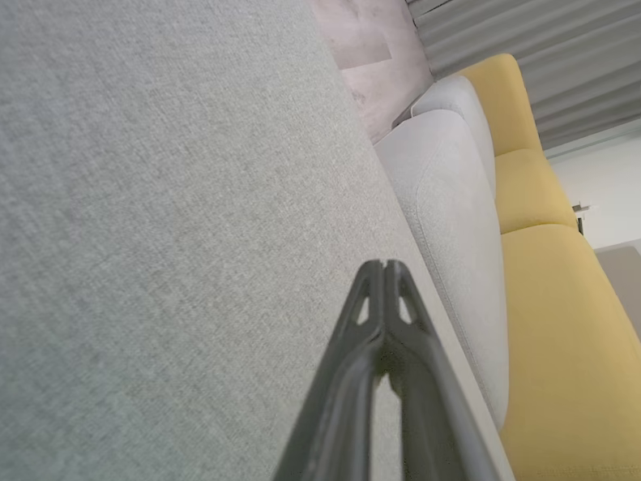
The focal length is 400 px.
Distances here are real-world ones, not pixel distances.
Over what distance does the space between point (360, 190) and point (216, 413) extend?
0.670ft

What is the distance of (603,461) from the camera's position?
2.188ft

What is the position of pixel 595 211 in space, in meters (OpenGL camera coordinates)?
(1.507, 0.163, -1.972)

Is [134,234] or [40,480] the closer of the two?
[40,480]

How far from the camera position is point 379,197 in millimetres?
357

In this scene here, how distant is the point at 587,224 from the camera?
6.228 feet

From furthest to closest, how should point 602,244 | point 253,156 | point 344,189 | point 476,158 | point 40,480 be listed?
1. point 602,244
2. point 476,158
3. point 344,189
4. point 253,156
5. point 40,480

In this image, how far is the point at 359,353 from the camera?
7.2 cm

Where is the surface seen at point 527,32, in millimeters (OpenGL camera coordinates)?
(1635, 1658, -2904)

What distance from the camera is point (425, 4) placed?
3096mm

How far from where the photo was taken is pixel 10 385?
0.359 ft

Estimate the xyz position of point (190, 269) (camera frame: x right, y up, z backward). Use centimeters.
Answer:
(-4.9, -1.1, -16.0)

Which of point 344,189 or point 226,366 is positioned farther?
point 344,189

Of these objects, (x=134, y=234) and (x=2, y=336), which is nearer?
(x=2, y=336)

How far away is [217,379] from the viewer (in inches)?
6.16

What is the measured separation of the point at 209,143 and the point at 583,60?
3674 millimetres

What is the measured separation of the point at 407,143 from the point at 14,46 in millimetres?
915

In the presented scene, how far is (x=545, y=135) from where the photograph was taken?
3.17 metres

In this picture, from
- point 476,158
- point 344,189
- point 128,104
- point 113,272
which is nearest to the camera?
point 113,272

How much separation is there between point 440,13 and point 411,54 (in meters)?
0.74

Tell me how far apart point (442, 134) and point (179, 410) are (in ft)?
3.44

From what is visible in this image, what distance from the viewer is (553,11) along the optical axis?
2782 mm

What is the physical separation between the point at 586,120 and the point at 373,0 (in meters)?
2.13
